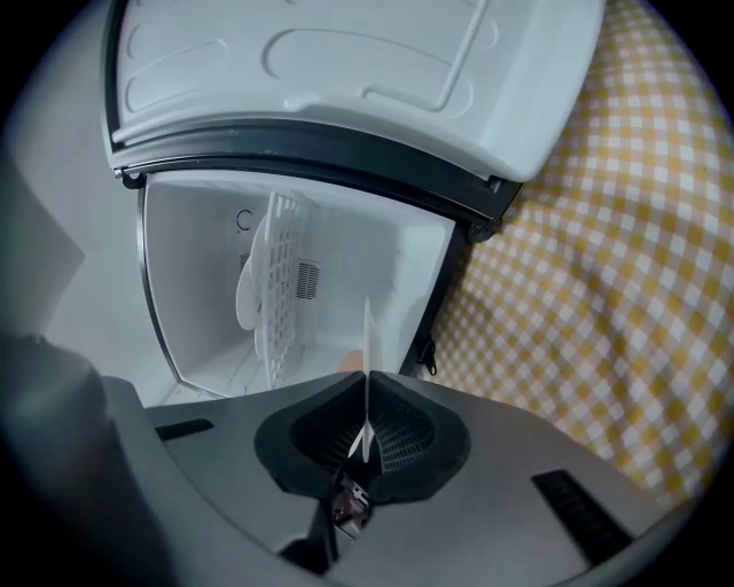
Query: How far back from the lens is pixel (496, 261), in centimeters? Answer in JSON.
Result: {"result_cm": 16.9}
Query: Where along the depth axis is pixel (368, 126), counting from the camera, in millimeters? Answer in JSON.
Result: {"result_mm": 88}
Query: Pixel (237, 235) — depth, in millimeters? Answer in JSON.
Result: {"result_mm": 340}
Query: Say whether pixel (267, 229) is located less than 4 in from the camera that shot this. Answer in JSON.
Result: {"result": false}
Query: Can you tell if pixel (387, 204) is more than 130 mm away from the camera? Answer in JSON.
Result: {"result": true}
